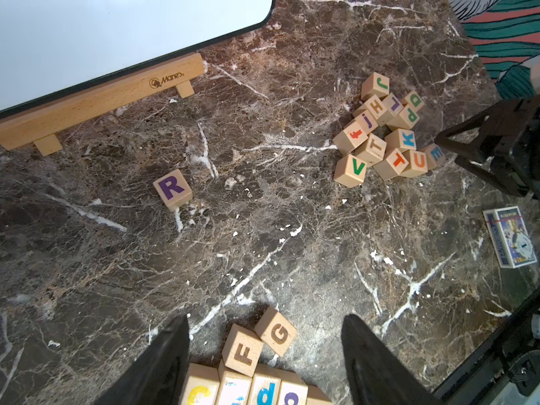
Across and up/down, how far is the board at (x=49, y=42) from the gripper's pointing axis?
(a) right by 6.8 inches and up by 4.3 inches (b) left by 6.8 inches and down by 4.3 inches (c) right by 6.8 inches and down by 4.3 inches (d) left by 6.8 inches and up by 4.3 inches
d
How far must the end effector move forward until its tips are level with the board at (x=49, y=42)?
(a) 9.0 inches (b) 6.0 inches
b
